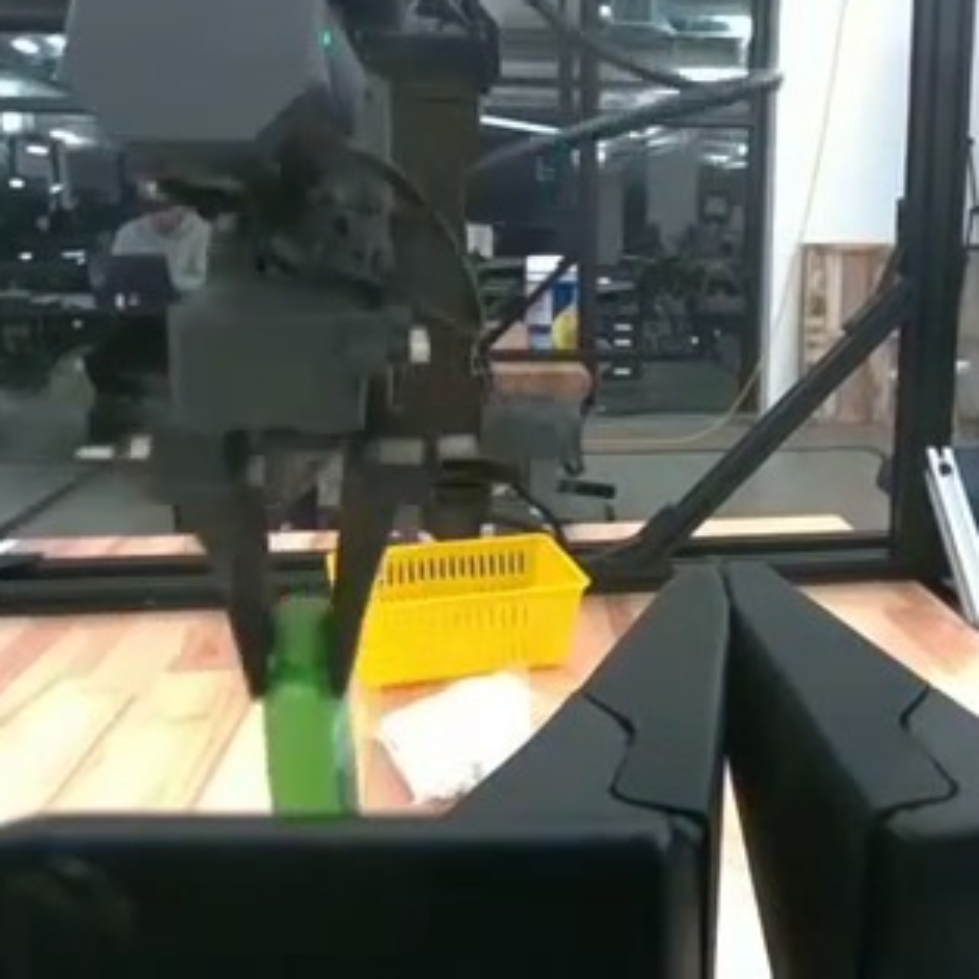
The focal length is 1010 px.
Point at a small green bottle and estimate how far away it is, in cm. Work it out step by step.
Position in the image: (307, 715)
Edge pixels: (266, 710), (346, 702)
Apparent size = sqrt((346 - 266)^2 + (710 - 702)^2) = 80 px
Real size: about 2.5 cm
Distance = focal length * real size / apparent size = 1010 * 2.5 / 80 = 31.6 cm
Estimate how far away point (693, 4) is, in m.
4.430
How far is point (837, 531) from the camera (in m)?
0.856
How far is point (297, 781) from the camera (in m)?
0.321
